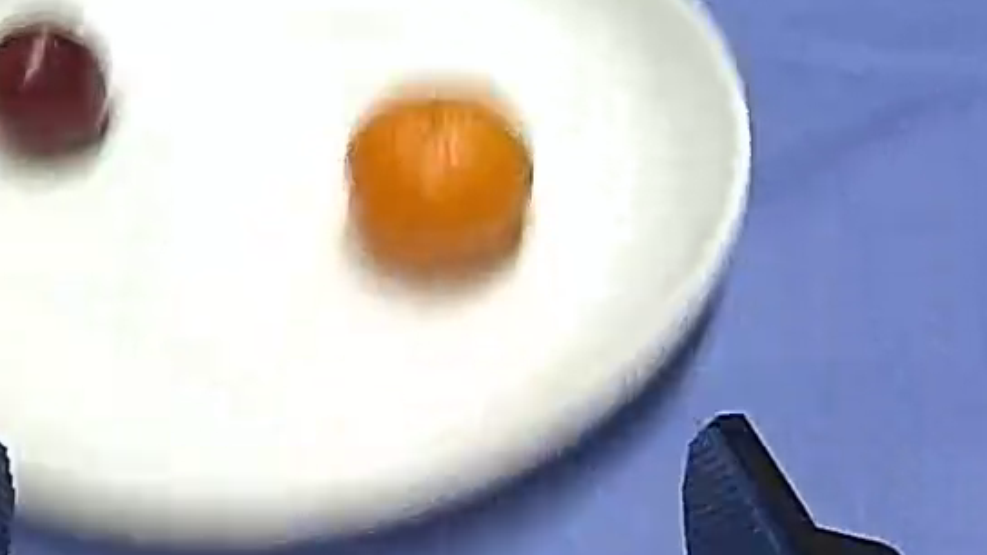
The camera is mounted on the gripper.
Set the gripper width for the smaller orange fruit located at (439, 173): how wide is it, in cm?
I'd estimate 4.3 centimeters.
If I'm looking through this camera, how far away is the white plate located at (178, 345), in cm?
27.0 centimeters from the camera.
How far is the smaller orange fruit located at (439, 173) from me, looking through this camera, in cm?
Its depth is about 25.9 centimeters.
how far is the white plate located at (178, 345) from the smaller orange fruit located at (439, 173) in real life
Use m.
0.077 meters
